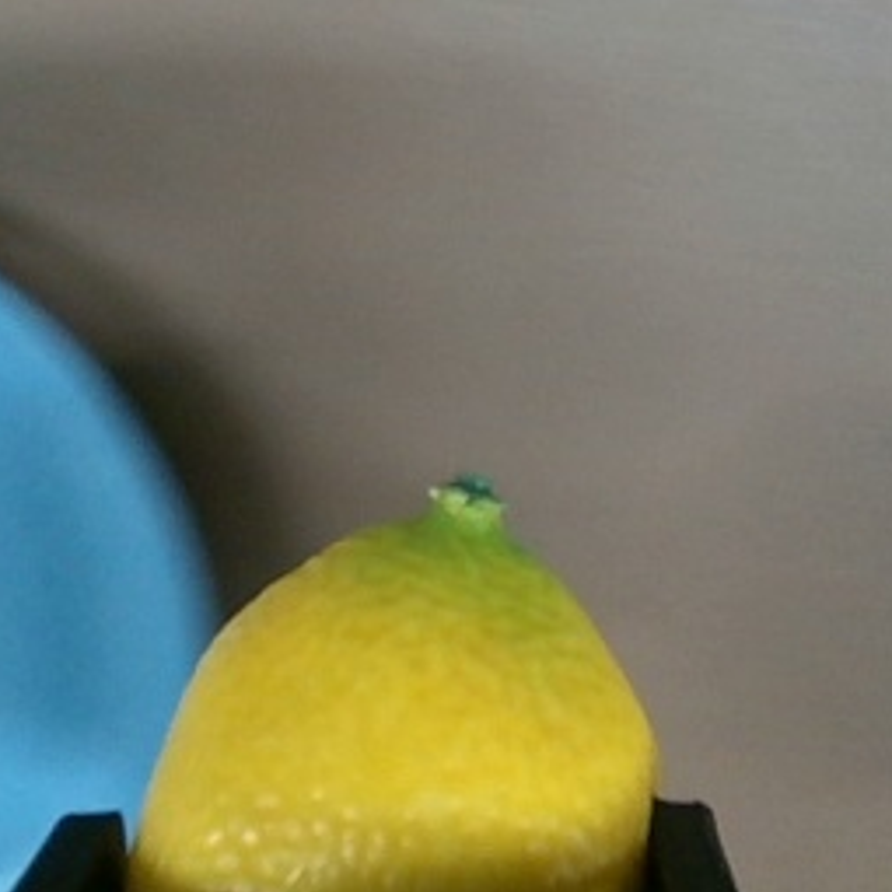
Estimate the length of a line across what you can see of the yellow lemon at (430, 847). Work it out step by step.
Physical size ≈ 5.3 cm
Edges: (140, 827), (646, 863)
Size in pixels = √((646 − 140)² + (863 − 827)²) = 507 px
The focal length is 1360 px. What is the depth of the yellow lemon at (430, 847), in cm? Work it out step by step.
Depth = focal length × physical size ÷ size in pixels = 1360 × 5.3 ÷ 507 = 14.2 cm
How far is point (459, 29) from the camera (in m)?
0.262
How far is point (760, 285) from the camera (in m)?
0.273
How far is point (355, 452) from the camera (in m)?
0.280
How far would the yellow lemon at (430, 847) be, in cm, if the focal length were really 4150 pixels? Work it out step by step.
Depth = focal length × physical size ÷ size in pixels = 4150 × 5.3 ÷ 507 = 43.4 cm
